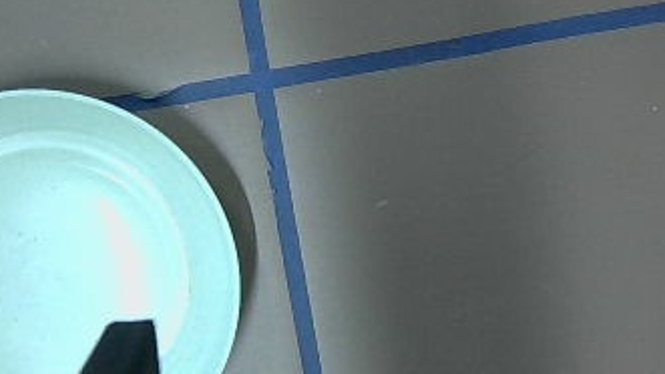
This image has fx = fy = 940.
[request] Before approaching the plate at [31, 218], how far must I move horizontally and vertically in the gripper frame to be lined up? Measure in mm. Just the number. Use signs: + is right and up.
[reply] (-186, -75)
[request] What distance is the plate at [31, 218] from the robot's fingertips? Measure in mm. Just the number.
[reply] 352
